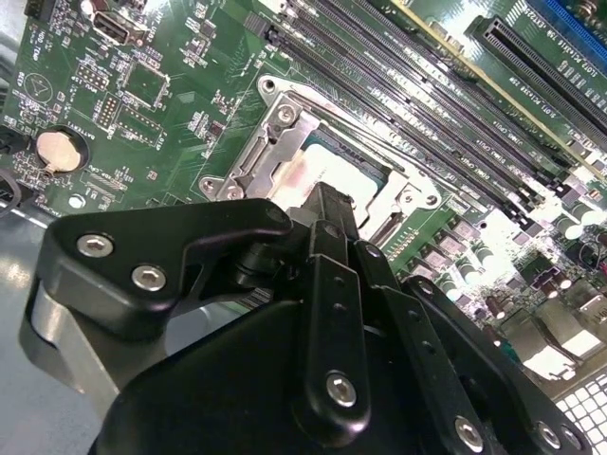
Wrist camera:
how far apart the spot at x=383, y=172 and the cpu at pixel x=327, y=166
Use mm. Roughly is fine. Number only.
27
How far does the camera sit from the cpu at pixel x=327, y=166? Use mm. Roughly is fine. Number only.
172
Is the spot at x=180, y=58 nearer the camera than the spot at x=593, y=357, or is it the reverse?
spot at x=180, y=58
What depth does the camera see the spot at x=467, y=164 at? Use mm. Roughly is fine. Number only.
177
